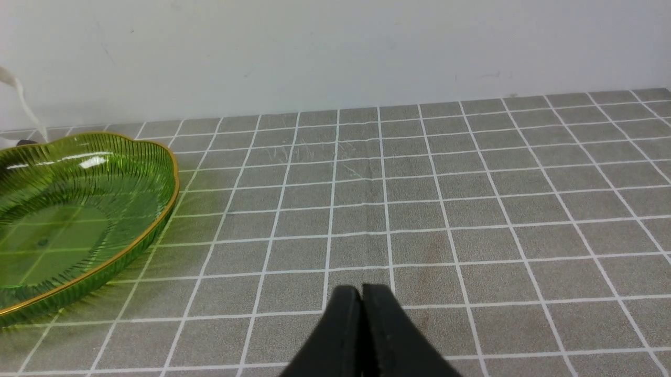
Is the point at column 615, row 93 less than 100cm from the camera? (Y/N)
Y
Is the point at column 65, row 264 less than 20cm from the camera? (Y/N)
N
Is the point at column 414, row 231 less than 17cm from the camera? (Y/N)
N
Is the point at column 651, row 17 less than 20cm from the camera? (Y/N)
N
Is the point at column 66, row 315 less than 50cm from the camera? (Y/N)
Y
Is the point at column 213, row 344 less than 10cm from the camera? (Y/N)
N
